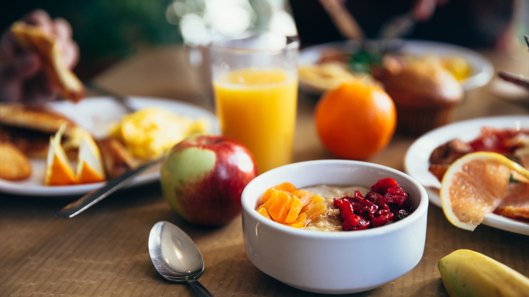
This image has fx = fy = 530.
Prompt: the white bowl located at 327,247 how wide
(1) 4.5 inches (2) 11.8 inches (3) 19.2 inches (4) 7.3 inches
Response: 1

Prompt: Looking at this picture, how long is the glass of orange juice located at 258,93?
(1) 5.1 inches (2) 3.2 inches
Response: 1

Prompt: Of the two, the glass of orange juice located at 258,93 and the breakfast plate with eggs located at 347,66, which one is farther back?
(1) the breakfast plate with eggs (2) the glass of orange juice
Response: 1

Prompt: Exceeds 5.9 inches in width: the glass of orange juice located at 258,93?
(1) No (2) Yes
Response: 1

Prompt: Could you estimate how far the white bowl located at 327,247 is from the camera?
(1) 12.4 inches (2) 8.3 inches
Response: 1

